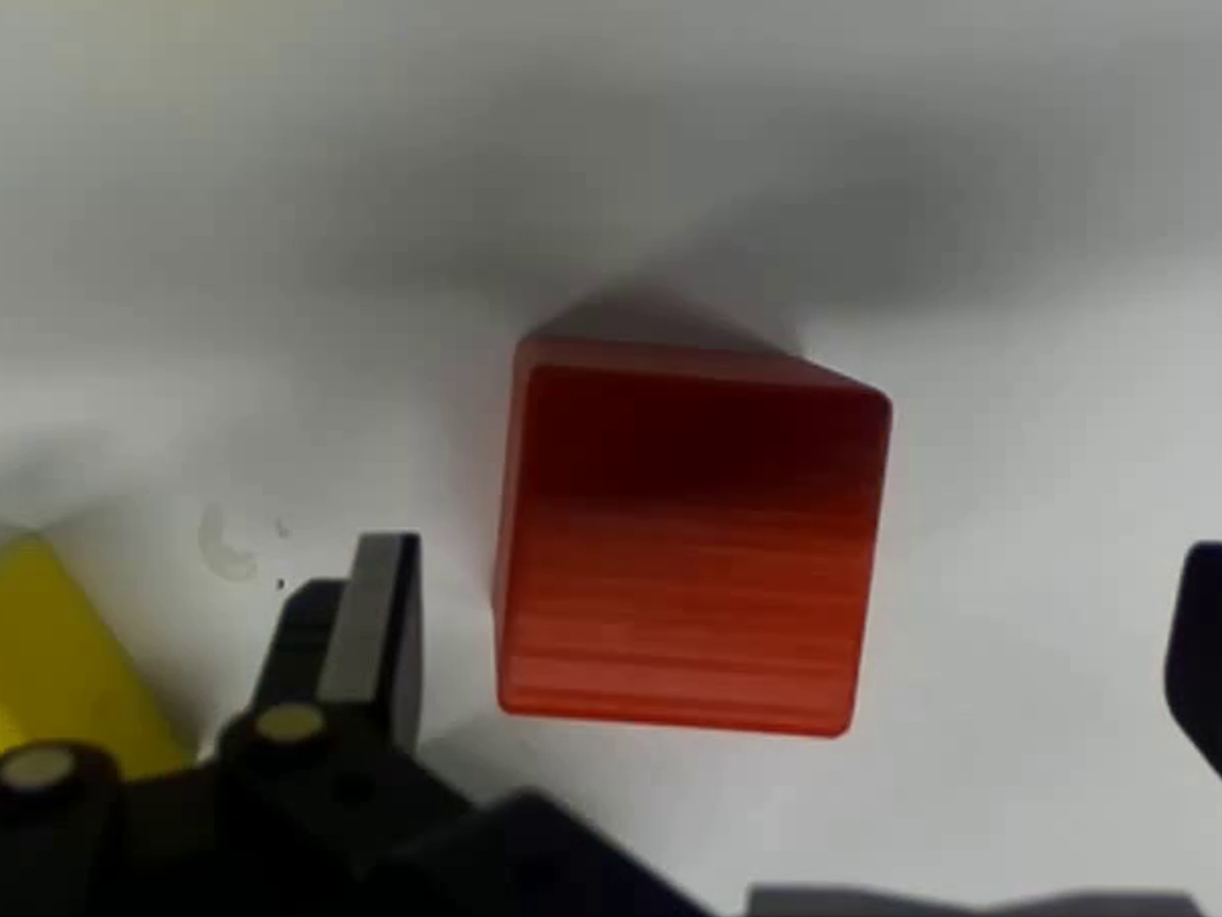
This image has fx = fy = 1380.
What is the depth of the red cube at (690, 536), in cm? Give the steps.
Physical size ≈ 5.1 cm
Edges: (501, 523), (873, 550)
Size in the image = sqrt((873 - 501)^2 + (550 - 523)^2) = 373 px
Depth = focal length * physical size / size in the image = 1380 * 5.1 / 373 = 18.9 cm
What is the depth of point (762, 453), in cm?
18.6
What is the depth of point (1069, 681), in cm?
24.4
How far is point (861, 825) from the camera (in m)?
0.247
